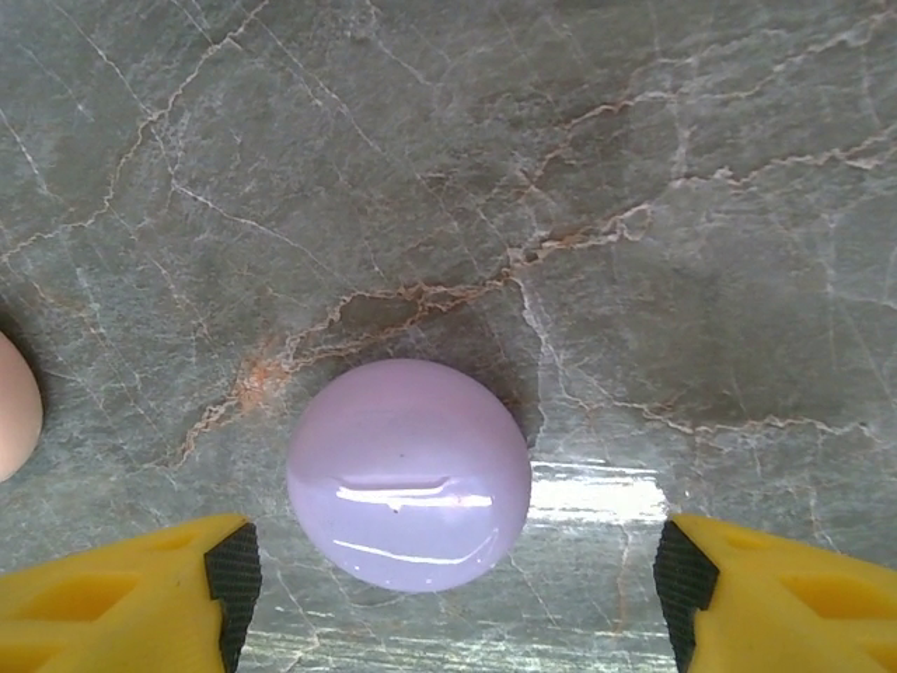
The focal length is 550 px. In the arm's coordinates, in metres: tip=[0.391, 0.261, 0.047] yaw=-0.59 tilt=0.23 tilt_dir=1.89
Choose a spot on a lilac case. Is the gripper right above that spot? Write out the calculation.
Lilac case: at (409, 474)
Going straight down, the gripper lands at: (464, 508)
Gap right in the picture ≈ -0.010 m
Gap up in the picture ≈ 0.006 m
Picture right, in the arm's axes = (cos(yaw), sin(yaw)) = (cos(-0.59), sin(-0.59)) = (0.831, -0.556)
Picture up, in the arm's axes = (-sin(yaw), cos(yaw)) = (0.556, 0.831)
Move = gap right * picture right + gap up * picture up = -0.010 * (0.831, -0.556) + 0.006 * (0.556, 0.831) = (-0.005, 0.011) m
New position = tip + move = (0.391, 0.261) + (-0.005, 0.011) = (0.386, 0.272) m
Distance to move = sqrt((-0.005)^2 + 0.011^2) = 0.012 m
Lined up (within 0.02 m)? 0.012 < 0.02, so yes
